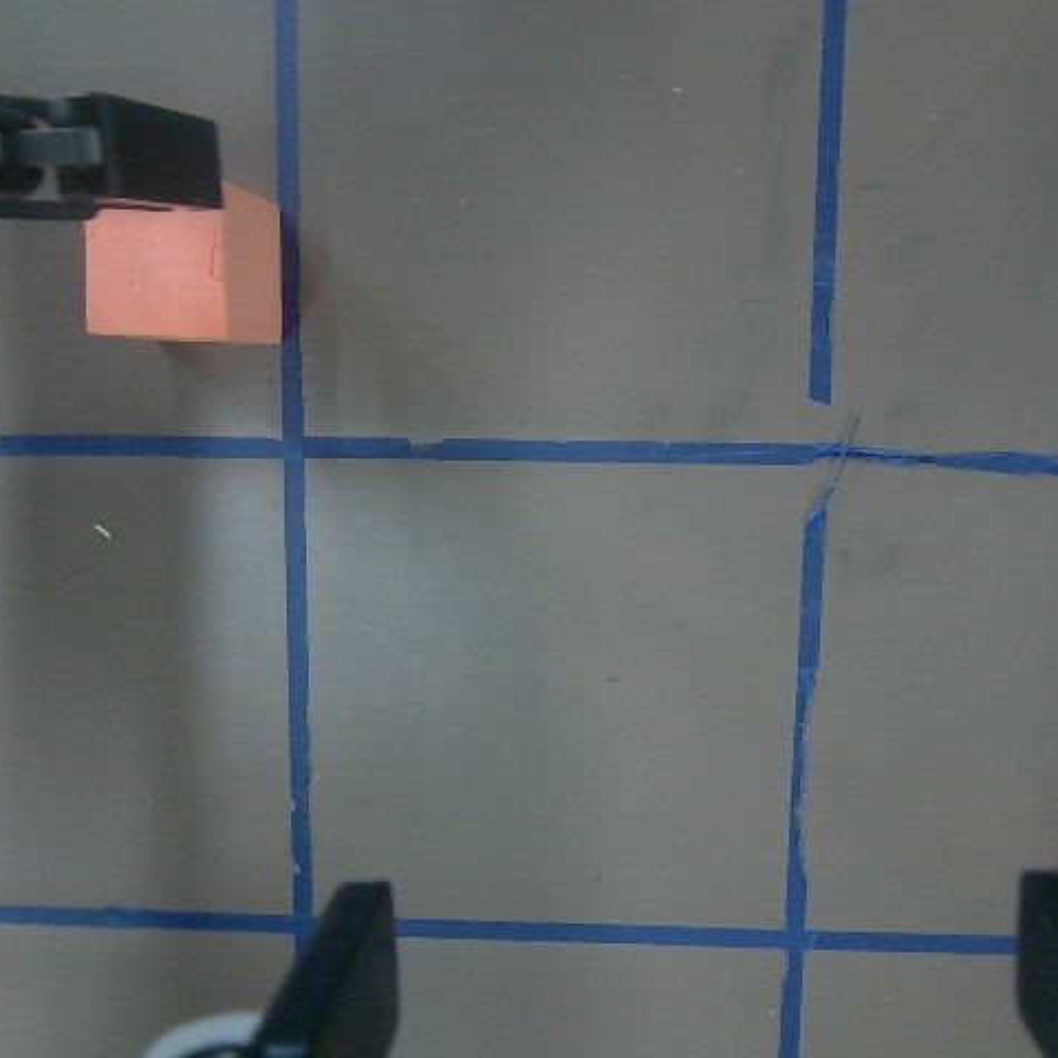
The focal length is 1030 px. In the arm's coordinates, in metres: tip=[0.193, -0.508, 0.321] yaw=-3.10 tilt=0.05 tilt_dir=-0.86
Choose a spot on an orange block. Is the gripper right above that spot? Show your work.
Orange block: at (181, 274)
Spot straight below the gripper: (674, 599)
Error right in the picture ~ -0.198 m
Error up in the picture ~ 0.148 m
Picture right, in the arm's axes = (cos(yaw), sin(yaw)) = (cos(-3.10), sin(-3.10)) = (-0.999, -0.042)
Picture up, in the arm's axes = (-sin(yaw), cos(yaw)) = (0.042, -0.999)
Move = error right * picture right + error up * picture up = -0.198 * (-0.999, -0.042) + 0.148 * (0.042, -0.999) = (0.204, -0.140) m
Target = tip + move = (0.193, -0.508) + (0.204, -0.140) = (0.397, -0.648) m
Length of the move = sqrt(0.204**2 + (-0.140)**2) = 0.247 m
Lined up (within 0.02 m)? 0.247 >= 0.02, so no
